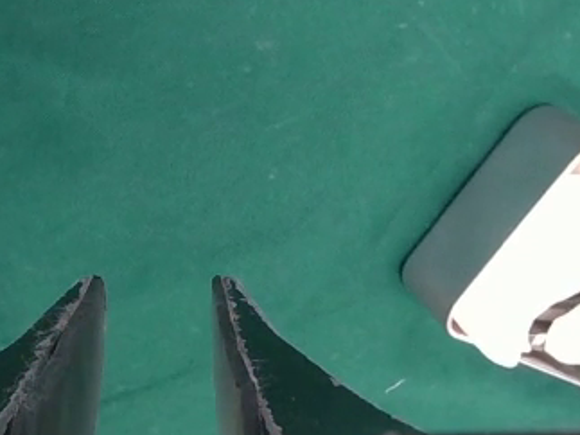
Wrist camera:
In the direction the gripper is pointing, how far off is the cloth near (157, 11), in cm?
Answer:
The cloth near (157, 11): 7.3 cm.
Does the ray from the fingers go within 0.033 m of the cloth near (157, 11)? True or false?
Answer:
True
